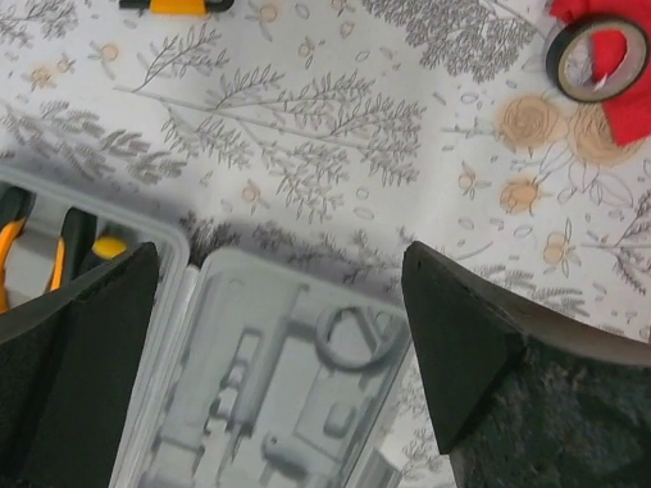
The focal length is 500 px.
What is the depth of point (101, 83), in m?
0.273
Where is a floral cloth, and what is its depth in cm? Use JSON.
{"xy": [368, 106], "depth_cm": 26.5}
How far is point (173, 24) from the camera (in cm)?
26.4
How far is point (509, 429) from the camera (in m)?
0.078
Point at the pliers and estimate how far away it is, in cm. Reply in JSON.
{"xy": [12, 209], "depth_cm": 26.7}
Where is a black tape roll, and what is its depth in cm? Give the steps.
Pixel: (581, 30)
Edges: (598, 16), (598, 101)
Span in the image = 101 - 16 = 85 px
Actual span ≈ 4.2 cm
Distance from the camera = focal length · actual span / span in the image = 500 · 4.2 / 85 = 24.7 cm
